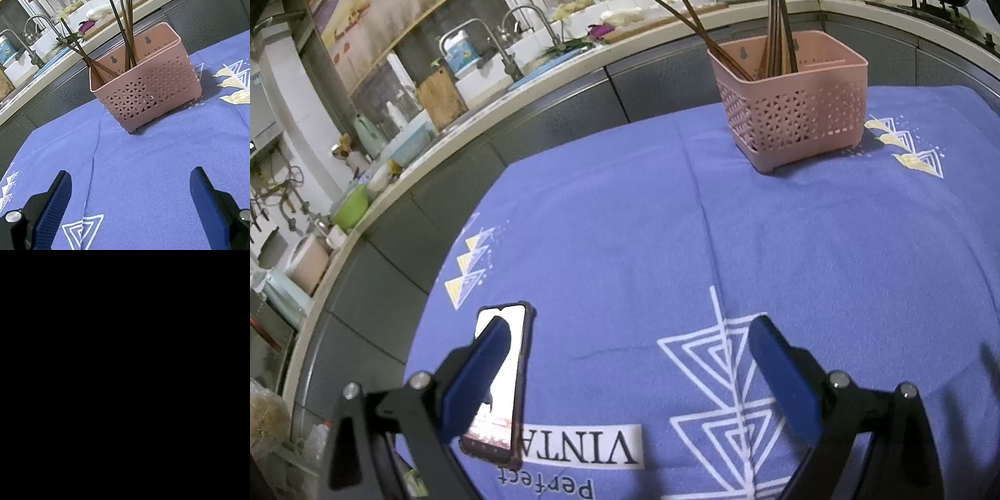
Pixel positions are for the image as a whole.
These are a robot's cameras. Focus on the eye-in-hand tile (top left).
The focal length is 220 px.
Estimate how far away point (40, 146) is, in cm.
59.3
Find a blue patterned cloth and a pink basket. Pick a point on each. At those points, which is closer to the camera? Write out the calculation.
Blue patterned cloth: at (199, 160), depth ≈ 27.2 cm
Pink basket: at (146, 88), depth ≈ 34.7 cm
Comparison: 27.2 < 34.7
Closer: blue patterned cloth
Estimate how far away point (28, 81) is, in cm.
120.0
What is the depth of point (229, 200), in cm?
8.2
